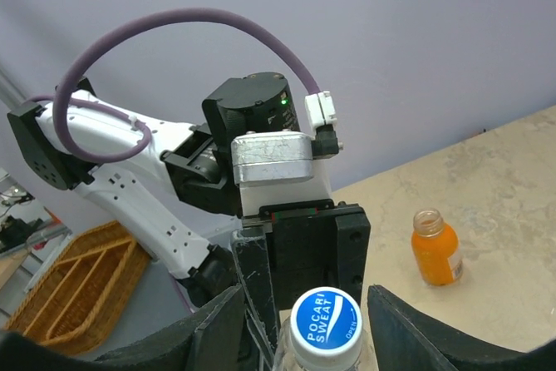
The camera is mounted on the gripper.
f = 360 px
left or right: which way does the bottle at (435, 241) go to reach the blue-white cap at (326, 314)?
left

Moving the blue-white cap at (326, 314) so it sits at the bottle: farther from the camera, or closer to the camera?
farther

